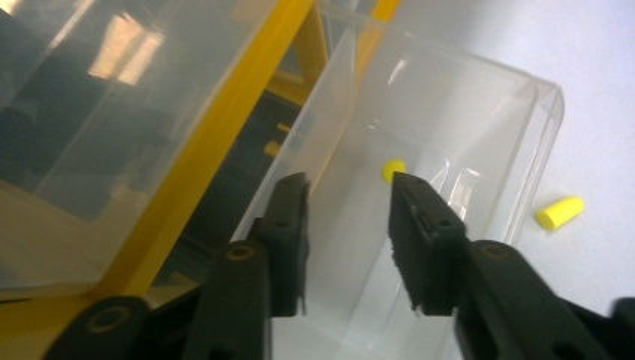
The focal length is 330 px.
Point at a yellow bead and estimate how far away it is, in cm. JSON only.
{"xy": [554, 215], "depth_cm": 18.0}
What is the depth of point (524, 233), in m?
0.188
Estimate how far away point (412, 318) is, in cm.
18.1
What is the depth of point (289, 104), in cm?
20.2
